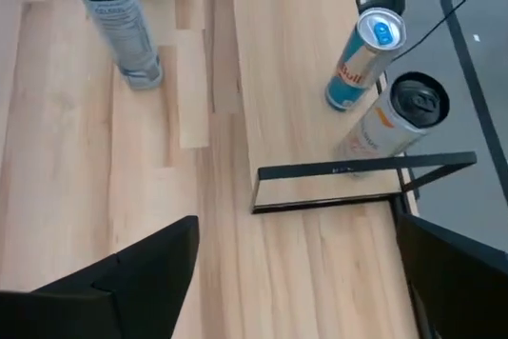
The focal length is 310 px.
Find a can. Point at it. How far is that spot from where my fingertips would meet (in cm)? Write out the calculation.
Where the fingertips would meet: at (302, 225), depth ≈ 10.9 cm
Can: at (138, 57), depth ≈ 39.3 cm
Ahead = object depth − fingertip depth = 39.3 − 10.9 = 28.4 cm
Right of the fingertips ≈ -18.2 cm
Down from the fingertips ≈ -16.6 cm
Distance = √(ahead² + right² + down²) = √(28.4² + (-18.2)² + (-16.6)²) = 37.6 cm
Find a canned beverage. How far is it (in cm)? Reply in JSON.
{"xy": [377, 38], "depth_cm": 31.0}
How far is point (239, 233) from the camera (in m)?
0.41
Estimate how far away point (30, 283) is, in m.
0.37
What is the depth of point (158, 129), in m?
0.44
